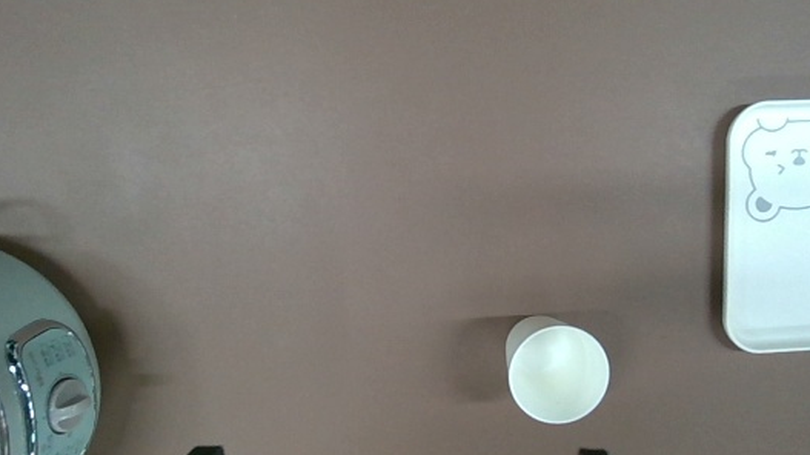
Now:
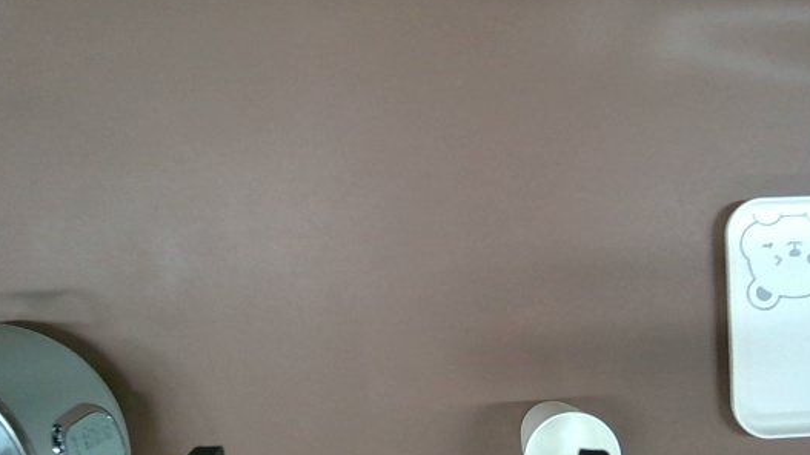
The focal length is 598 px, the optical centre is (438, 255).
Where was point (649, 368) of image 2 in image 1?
[640, 281]
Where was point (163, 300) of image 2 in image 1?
[124, 211]
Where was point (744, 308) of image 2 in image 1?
[742, 220]
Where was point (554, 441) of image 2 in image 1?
[540, 357]
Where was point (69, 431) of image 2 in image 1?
[26, 347]
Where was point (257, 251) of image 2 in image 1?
[224, 158]
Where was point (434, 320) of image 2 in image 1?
[415, 232]
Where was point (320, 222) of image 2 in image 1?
[291, 125]
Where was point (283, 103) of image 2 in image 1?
out of view
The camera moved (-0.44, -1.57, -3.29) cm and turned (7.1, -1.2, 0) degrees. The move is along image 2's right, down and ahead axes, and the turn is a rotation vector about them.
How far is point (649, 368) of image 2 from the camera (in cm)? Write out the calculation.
Same point in image 1: (640, 281)
Lens distortion: small
Corrected for the turn = (640, 281) rotated by (-7.1, 1.2, 0) degrees = (657, 357)
Parallax in y = 357 - 368 = -11 px
Pixels from centre = 357 - 255 = 102 px
Depth = (focal length * move down - pixels from centre * move ahead) / parallax = (598 * (-1.57) - 102 * (-3.29)) / (-11) = (-938.86 - (-335.58)) / (-11) = -603.28 / (-11) = 54.8 cm
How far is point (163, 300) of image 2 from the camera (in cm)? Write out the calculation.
Same point in image 1: (124, 211)
Lens distortion: small
Corrected for the turn = (124, 211) rotated by (-7.1, 1.2, 0) degrees = (140, 285)
Parallax in x = 140 - 163 = -23 px
Pixels from centre = 140 - 438 = -298 px
Depth = (focal length * move right - pixels from centre * move ahead) / parallax = (598 * (-0.44) - (-298) * (-3.29)) / (-23) = (-263.12 - 980.42) / (-23) = -1243.54 / (-23) = 54.1 cm
